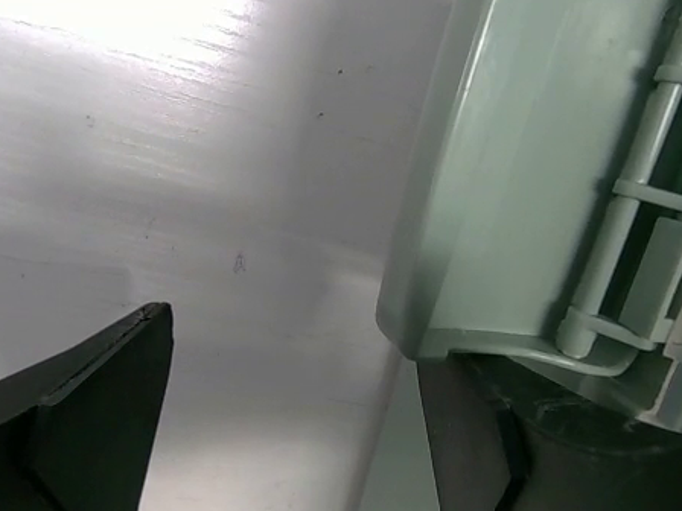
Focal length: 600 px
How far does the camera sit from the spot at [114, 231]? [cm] I'd say 17.2 centimeters.
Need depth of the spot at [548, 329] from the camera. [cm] Around 11.6 centimeters.
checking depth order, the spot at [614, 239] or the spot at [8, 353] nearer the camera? The closer one is the spot at [614, 239].
